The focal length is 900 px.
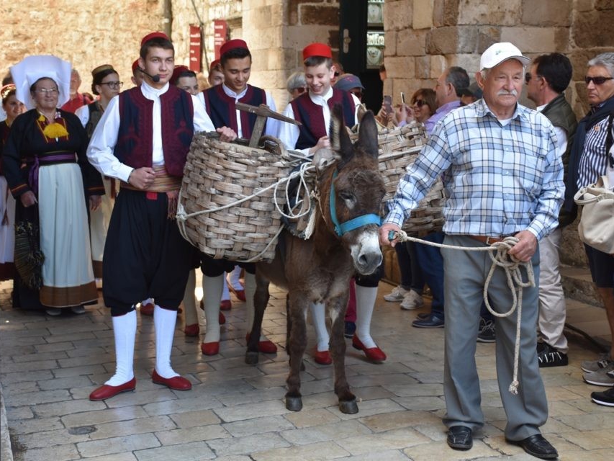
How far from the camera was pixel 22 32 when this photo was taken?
1898cm

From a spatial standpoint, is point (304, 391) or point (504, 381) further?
point (304, 391)

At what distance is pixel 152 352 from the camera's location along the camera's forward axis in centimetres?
672

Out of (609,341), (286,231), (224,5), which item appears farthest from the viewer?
(224,5)

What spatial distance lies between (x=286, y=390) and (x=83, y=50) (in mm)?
15216

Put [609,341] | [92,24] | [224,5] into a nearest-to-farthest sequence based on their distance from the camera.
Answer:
[609,341] → [224,5] → [92,24]

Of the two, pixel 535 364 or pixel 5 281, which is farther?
pixel 5 281

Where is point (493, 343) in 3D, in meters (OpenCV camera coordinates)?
(1.43, 0.87, 6.97)

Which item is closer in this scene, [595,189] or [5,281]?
[595,189]

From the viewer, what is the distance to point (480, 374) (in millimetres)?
6184

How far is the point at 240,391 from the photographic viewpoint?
19.1ft

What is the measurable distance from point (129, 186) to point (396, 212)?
189cm

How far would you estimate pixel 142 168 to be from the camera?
18.2 feet

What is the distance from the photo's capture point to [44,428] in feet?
16.9

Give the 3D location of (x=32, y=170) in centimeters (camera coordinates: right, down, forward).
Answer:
(-236, -52, 774)

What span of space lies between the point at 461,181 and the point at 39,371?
10.8 ft

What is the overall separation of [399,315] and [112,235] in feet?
9.91

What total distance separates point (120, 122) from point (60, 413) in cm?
183

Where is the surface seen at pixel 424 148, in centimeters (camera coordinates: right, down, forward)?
(63, -44, 486)

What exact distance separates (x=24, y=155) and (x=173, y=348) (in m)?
2.27

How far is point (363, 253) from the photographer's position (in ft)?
15.4

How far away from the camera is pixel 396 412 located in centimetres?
544

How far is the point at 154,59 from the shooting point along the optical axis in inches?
222
